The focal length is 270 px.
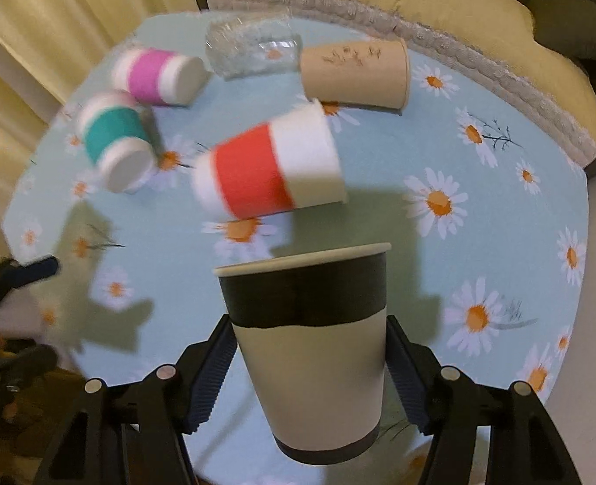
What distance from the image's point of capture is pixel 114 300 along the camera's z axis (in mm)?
200

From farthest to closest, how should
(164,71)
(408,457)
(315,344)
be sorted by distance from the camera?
(164,71) > (408,457) > (315,344)

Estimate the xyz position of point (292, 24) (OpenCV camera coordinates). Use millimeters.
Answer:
(-10, -285, 265)

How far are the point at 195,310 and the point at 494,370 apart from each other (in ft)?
0.822

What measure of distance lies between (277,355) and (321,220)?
0.131m

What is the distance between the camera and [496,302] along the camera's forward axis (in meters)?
0.172

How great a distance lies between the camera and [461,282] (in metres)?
0.180

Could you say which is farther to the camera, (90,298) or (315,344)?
(90,298)

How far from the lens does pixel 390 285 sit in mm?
185

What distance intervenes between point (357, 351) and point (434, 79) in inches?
11.57

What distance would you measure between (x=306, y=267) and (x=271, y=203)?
95mm

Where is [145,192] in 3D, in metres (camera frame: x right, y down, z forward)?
(-0.144, -0.048, 0.221)

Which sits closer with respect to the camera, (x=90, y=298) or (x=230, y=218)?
(x=230, y=218)

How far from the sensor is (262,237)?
0.201m

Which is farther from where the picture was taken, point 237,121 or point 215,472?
point 237,121

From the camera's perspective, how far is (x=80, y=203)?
22.9 cm

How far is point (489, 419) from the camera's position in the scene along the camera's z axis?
0.171 ft

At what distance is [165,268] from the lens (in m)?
0.202

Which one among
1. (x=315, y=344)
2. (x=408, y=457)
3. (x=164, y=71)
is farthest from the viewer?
(x=164, y=71)

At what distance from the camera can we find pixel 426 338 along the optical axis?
0.568ft

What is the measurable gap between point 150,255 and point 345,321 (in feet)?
0.622

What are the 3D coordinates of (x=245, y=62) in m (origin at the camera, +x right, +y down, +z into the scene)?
(-0.053, -0.179, 0.219)

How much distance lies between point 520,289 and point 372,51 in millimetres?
235
